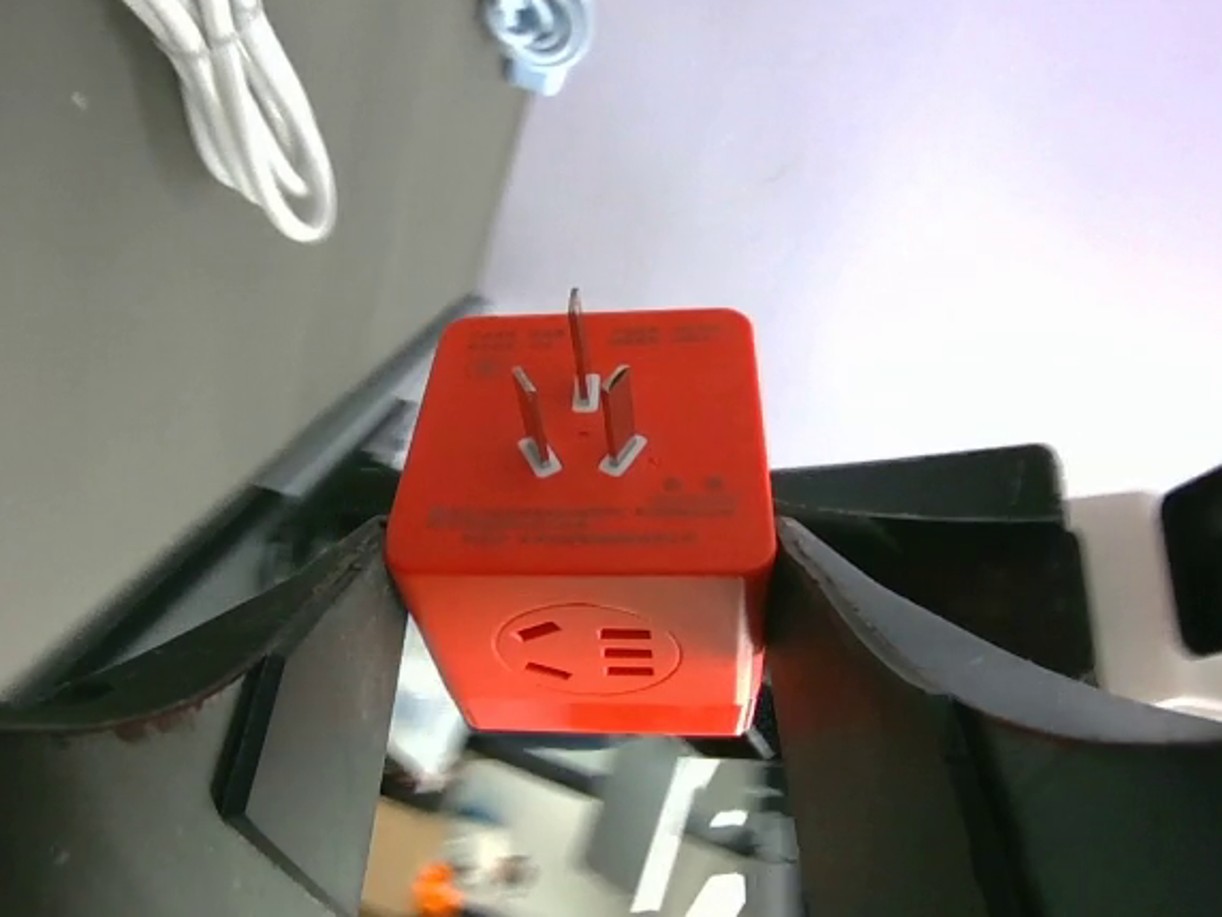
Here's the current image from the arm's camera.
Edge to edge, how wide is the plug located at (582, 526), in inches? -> 2.3 inches
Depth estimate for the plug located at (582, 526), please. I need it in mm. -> 125 millimeters
